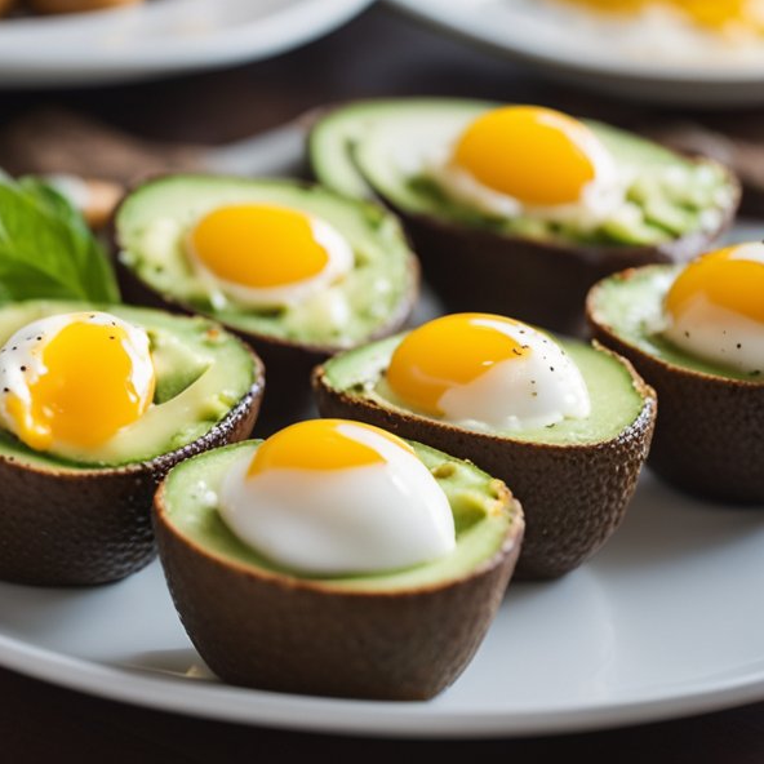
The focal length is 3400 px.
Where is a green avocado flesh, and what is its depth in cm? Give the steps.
Location: (435, 130)
Endpoints: (309, 146), (727, 209)
Apparent span = sqrt((727 - 309)**2 + (209 - 146)**2) = 423 px
Physical span ~ 9.9 cm
Depth = focal length * physical span / apparent span = 3400 * 9.9 / 423 = 79.6 cm
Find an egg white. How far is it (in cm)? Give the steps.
Location: (341, 514)
Endpoints: (221, 510), (453, 519)
Apparent span = sqrt((453 - 221)**2 + (519 - 510)**2) = 232 px
Physical span ~ 4.4 cm
Depth = focal length * physical span / apparent span = 3400 * 4.4 / 232 = 64.5 cm
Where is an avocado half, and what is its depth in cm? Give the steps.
Location: (516, 247)
Endpoints: (312, 168), (707, 247)
Apparent span = sqrt((707 - 312)**2 + (247 - 168)**2) = 403 px
Physical span ~ 9.3 cm
Depth = focal length * physical span / apparent span = 3400 * 9.3 / 403 = 78.5 cm
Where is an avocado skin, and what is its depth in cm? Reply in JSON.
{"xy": [44, 501], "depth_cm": 66.3}
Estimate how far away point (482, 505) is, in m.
0.651
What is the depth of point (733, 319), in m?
0.712
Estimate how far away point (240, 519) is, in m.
0.642
